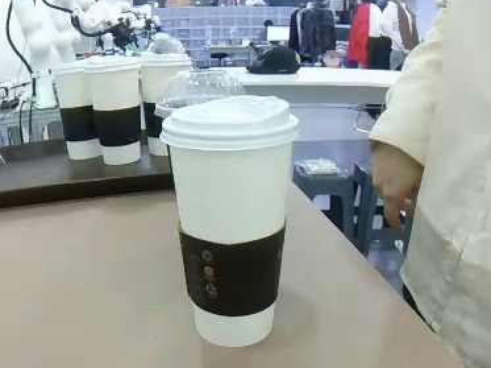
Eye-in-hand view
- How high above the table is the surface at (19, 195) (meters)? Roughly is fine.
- Its height is 0.02 m.
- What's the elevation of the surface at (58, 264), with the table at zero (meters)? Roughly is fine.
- It's 0.00 m up.
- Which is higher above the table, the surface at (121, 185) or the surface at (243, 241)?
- It's the surface at (243, 241).
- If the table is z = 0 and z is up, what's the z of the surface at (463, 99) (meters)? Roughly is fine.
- Its height is 0.16 m.
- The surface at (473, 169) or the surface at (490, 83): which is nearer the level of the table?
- The surface at (473, 169) is lower.
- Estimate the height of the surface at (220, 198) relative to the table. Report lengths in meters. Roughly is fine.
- It's 0.12 m up.
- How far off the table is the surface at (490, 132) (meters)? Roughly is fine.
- It's 0.14 m up.
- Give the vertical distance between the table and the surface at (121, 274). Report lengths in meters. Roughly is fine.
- It's 0.00 m up.
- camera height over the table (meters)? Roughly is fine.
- It's 0.22 m up.
